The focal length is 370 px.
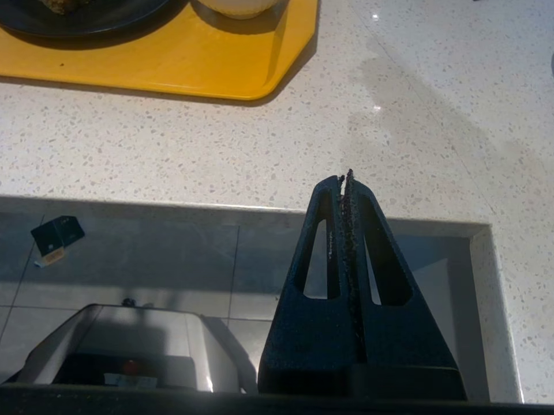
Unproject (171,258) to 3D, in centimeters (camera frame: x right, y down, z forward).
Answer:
(-32.3, 15.6, 115.2)

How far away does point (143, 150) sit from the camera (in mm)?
307

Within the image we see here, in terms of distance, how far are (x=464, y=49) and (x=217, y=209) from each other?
0.933 feet

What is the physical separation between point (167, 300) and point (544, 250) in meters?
1.01

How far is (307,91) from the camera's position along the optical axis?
0.33 meters

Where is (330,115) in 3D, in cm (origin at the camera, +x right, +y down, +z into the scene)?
(4.7, -8.0, 31.9)

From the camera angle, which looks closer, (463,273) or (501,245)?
(501,245)

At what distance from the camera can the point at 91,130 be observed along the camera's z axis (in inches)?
12.41

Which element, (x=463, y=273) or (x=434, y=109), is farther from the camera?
(x=463, y=273)

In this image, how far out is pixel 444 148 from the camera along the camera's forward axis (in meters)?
0.31

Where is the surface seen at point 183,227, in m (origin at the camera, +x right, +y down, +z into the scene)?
(-0.296, 0.065, 1.193)

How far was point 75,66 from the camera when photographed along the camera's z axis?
1.111 ft

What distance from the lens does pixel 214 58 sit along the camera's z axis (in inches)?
13.49

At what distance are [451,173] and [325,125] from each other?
0.371 feet

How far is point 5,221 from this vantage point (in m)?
1.22

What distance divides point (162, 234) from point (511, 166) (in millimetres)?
1055

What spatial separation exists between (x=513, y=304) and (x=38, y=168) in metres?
0.38

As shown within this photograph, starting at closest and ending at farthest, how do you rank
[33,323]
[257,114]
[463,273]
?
[257,114] < [463,273] < [33,323]

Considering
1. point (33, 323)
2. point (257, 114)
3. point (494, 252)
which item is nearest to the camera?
point (494, 252)

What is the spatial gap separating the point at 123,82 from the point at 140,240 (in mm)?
927

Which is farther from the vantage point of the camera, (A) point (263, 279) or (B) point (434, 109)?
(A) point (263, 279)

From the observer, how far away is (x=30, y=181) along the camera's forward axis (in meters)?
0.30

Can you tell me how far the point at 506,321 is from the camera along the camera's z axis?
25.0 centimetres
